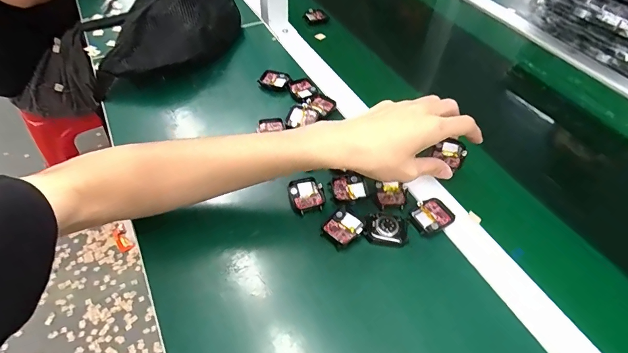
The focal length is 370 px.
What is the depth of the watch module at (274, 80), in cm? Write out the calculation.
Edge pixels: (260, 77), (287, 84)
Actual size ≈ 4.3 cm
Size in the image = √((287 − 260)² + (84 − 77)²) = 28 px
Distance from the camera = focal length × actual size ÷ size in the image = 370 × 4.3 ÷ 28 = 56.8 cm
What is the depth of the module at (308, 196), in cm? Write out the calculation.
Edge pixels: (293, 180), (303, 216)
Actual size ≈ 4.2 cm
Size in the image = √((303 − 293)² + (216 − 180)²) = 37 px
Distance from the camera = focal length × actual size ÷ size in the image = 370 × 4.2 ÷ 37 = 42.0 cm
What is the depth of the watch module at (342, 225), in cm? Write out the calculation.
Edge pixels: (355, 215), (330, 241)
Actual size ≈ 3.9 cm
Size in the image = √((355 − 330)² + (241 − 215)²) = 36 px
Distance from the camera = focal length × actual size ÷ size in the image = 370 × 3.9 ÷ 36 = 40.1 cm
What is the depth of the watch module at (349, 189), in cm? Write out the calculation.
Edge pixels: (330, 187), (368, 187)
Actual size ≈ 4.4 cm
Size in the image = 368 − 330 = 38 px
Distance from the camera = focal length × actual size ÷ size in the image = 370 × 4.4 ÷ 38 = 42.8 cm
